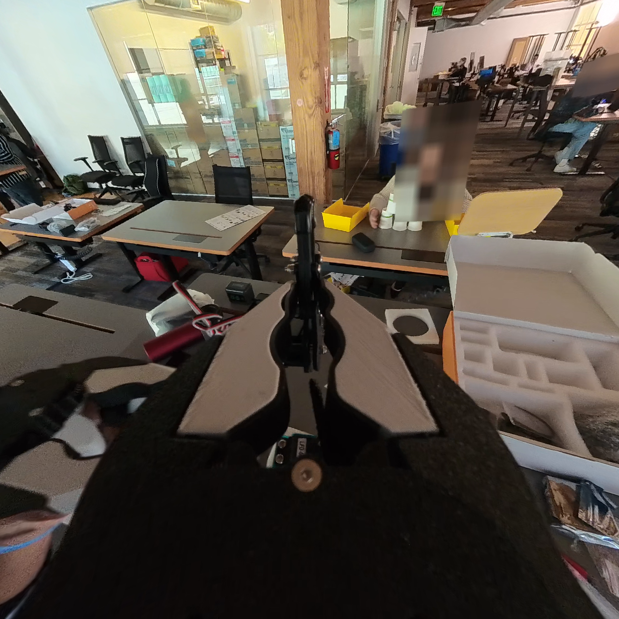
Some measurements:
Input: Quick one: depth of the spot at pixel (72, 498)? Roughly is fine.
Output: 13 cm
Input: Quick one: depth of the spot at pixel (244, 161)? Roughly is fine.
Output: 427 cm
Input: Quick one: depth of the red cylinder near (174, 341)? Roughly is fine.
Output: 67 cm
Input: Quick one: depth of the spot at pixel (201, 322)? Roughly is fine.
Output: 47 cm
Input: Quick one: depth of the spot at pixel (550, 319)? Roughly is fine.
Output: 59 cm
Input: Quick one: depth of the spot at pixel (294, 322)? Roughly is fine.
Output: 15 cm
